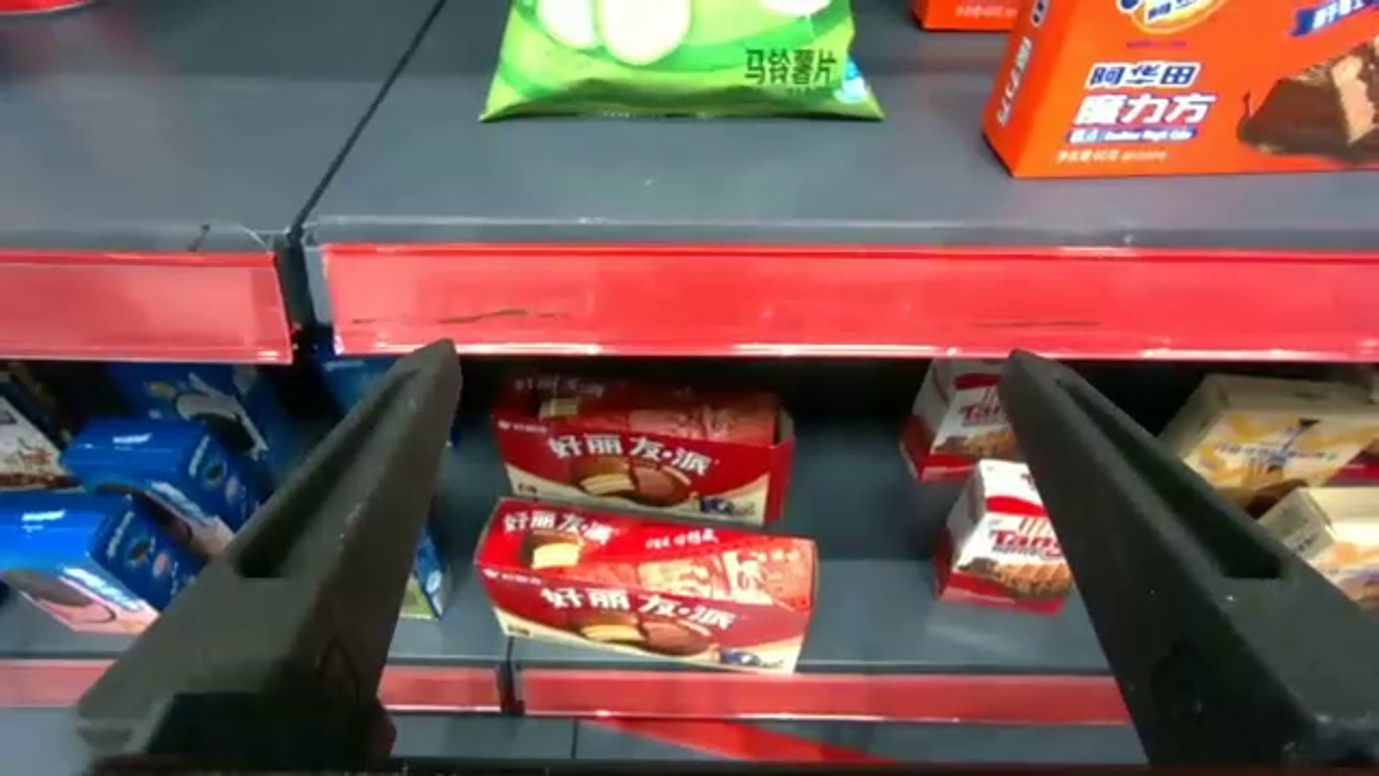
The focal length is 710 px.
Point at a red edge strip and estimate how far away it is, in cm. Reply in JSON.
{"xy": [841, 298], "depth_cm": 25.4}
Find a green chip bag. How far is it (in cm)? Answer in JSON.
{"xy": [669, 54], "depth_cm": 27.7}
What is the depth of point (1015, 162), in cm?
27.0
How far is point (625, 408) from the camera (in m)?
0.624
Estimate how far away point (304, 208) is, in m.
0.269
